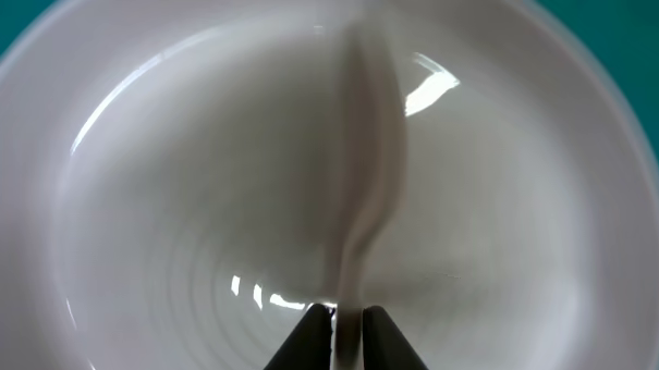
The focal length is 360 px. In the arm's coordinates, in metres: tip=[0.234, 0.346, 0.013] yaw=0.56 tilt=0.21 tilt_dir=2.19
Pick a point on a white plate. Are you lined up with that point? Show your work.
White plate: pixel (166, 145)
Going straight down, the gripper lands at: (345, 313)
Gap right in the image ≈ -0.050 m
Gap up in the image ≈ 0.047 m
Image right, in the arm's axes = (cos(yaw), sin(yaw)) = (cos(0.56), sin(0.56)) = (0.847, 0.531)
Image up, in the arm's axes = (-sin(yaw), cos(yaw)) = (-0.531, 0.847)
Move = gap right × image right + gap up × image up = -0.050 × (0.847, 0.531) + 0.047 × (-0.531, 0.847) = (-0.067, 0.013) m
Target = tip + move = (0.234, 0.346) + (-0.067, 0.013) = (0.167, 0.359) m
Length of the move = √((-0.067)² + 0.013²) = 0.068 m
Lined up (within 0.02 m)? 0.068 ≥ 0.02, so no
